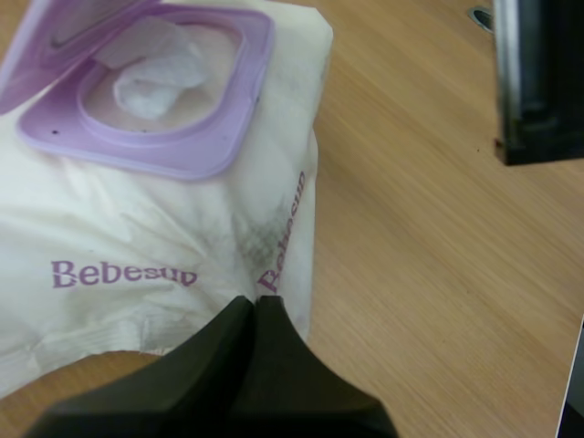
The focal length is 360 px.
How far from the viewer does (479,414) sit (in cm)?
17.8

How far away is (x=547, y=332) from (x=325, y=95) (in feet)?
0.729

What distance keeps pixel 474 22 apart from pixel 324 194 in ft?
1.302

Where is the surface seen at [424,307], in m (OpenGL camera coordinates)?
(0.072, -0.051, -0.202)

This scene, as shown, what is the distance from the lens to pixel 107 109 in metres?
0.114

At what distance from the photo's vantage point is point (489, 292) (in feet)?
0.729

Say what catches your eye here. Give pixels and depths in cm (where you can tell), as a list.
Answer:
- white wipe (155, 77)
- wooden table (439, 273): 21.8 cm

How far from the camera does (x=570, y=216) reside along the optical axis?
293mm

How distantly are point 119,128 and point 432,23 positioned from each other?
1.386 feet

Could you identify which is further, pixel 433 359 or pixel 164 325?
pixel 433 359

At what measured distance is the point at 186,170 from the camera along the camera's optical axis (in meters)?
0.109

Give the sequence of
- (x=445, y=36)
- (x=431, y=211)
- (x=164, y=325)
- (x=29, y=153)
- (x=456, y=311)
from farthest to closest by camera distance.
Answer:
(x=445, y=36)
(x=431, y=211)
(x=456, y=311)
(x=164, y=325)
(x=29, y=153)

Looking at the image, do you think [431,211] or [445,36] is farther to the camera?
[445,36]

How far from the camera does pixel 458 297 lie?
213 mm

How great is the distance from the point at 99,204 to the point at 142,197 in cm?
1.5

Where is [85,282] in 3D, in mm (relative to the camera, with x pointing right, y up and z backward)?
(-71, -21, -117)

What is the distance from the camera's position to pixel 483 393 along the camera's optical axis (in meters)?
0.185

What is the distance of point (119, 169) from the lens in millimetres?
111
